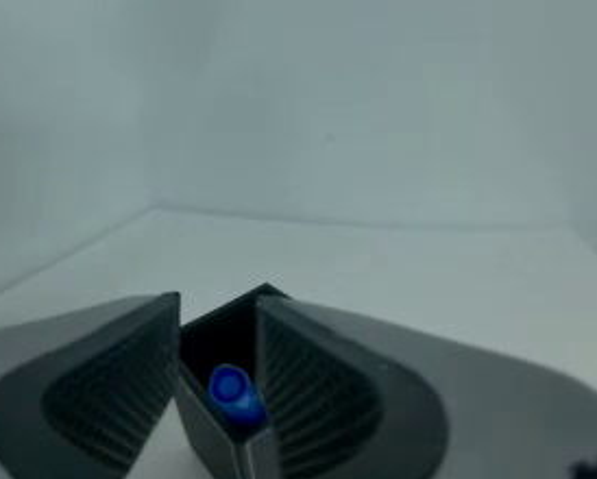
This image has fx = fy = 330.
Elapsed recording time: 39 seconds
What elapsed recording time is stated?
39 seconds

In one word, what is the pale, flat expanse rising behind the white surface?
Wall

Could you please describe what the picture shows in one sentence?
The two dark, ridged fingers of a gripper are positioned over an open black container holding a blue object, on a plain white surface with pale walls behind it.

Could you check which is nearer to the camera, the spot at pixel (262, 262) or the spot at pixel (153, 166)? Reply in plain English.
It's the spot at pixel (262, 262).

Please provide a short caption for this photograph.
Gripper above an open container

